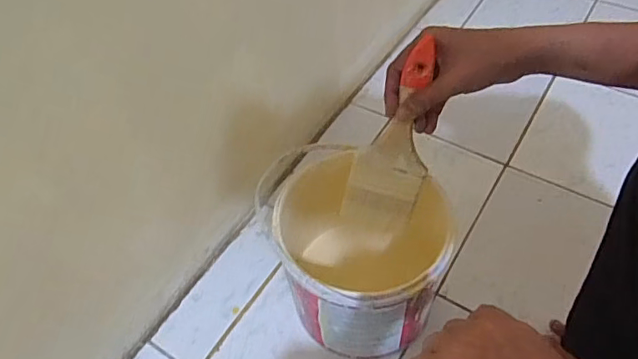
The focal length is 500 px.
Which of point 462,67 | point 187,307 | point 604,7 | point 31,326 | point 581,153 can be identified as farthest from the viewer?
point 604,7

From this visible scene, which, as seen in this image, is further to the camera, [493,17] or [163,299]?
[493,17]

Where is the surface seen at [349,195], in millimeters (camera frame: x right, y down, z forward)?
(32, 17, 523)

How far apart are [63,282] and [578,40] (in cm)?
61.3

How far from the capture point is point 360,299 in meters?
0.457

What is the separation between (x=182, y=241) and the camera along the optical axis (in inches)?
27.03

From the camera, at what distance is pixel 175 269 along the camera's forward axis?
0.674 metres

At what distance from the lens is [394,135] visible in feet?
1.555

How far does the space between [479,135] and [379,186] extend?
13.23 inches

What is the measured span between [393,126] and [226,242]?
1.134 feet

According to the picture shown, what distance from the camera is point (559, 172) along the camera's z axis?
0.745m

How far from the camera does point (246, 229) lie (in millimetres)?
723

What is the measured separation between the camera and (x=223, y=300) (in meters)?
0.660

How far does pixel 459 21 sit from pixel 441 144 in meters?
0.364

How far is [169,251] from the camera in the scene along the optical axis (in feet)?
2.234

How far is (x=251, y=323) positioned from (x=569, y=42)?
1.564ft

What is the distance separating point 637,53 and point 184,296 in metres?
0.575

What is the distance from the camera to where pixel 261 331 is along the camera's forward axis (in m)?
0.631

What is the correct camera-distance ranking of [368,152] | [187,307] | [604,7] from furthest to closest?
[604,7] → [187,307] → [368,152]

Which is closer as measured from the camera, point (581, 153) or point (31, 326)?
point (31, 326)

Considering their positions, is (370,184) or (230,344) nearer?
(370,184)

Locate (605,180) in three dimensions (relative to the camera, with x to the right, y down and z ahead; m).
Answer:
(0.418, 0.002, 0.726)

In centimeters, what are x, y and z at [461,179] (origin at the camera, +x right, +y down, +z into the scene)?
(21.7, -0.1, 75.6)
